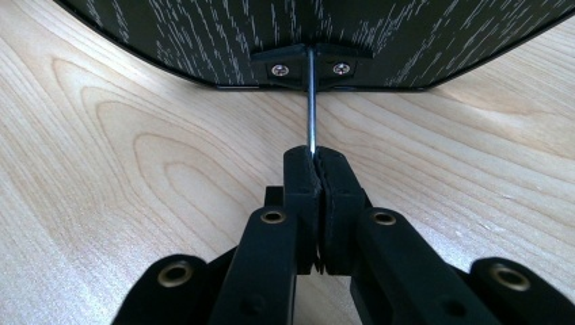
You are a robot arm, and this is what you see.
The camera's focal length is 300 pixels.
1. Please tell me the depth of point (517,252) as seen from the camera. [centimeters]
10.1 cm
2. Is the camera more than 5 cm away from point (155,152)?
yes
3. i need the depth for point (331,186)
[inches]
3.0 in
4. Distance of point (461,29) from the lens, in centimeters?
9.7 cm
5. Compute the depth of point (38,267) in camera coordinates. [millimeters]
100 mm
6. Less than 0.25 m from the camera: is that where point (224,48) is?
yes
